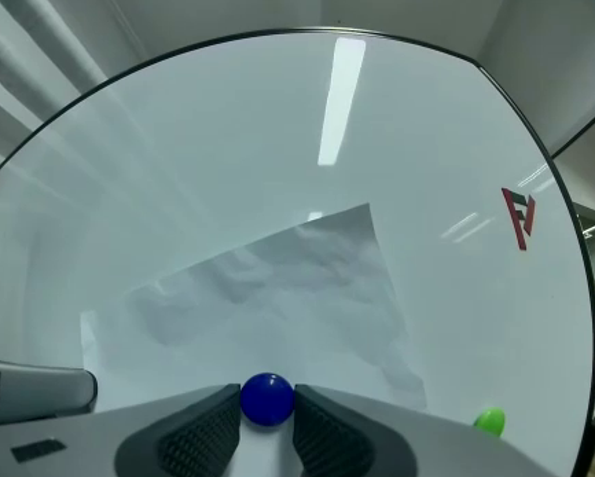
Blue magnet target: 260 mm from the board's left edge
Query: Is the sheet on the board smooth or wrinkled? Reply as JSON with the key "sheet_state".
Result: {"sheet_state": "wrinkled"}
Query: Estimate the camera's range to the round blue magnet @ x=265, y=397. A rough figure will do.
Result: 84 mm.
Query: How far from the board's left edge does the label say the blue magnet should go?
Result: 260 mm
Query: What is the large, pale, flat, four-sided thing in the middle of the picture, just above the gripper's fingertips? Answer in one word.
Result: Paper
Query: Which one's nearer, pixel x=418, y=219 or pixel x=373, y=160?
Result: Pixel x=418, y=219.
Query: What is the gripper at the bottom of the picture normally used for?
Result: Grasping and holding objects
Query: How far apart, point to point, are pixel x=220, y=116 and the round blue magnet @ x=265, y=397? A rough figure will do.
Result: 227 mm.
